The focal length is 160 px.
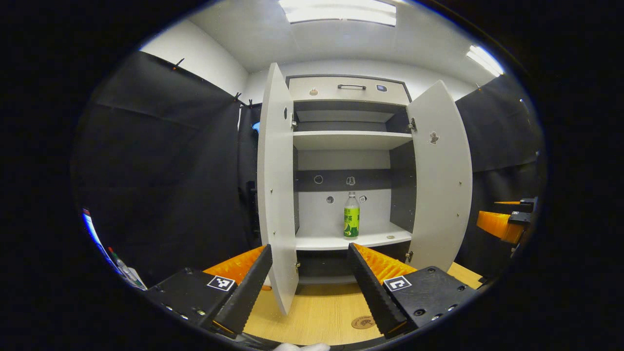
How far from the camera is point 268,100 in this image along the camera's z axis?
0.26 metres

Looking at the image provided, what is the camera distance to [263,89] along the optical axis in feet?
4.64

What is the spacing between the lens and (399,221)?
62.0 centimetres

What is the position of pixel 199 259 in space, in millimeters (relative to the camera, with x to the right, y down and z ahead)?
(-677, 534, 603)

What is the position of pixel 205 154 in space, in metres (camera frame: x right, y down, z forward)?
(-0.646, -0.158, 0.759)

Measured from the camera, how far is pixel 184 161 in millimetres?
607

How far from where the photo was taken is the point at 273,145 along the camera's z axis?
1.002ft

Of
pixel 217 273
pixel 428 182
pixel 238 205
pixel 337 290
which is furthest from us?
pixel 238 205

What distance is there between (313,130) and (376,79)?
419mm

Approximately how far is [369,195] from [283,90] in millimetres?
633

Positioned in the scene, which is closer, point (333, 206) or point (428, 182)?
point (428, 182)

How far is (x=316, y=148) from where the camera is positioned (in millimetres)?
717

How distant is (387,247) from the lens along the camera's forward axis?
673 millimetres

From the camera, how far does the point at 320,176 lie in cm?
73.8

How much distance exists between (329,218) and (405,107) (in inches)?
26.47

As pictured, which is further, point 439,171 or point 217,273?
point 439,171

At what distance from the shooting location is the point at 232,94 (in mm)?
1274

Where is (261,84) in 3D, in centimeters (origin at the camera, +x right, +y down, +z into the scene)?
(-62.2, -122.0, 142.4)

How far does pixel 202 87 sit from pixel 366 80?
91.0cm

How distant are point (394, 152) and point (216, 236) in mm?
1156

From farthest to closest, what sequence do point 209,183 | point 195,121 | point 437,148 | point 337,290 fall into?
point 209,183, point 195,121, point 337,290, point 437,148

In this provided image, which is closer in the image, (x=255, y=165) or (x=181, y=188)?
(x=181, y=188)

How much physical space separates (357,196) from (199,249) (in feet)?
3.12
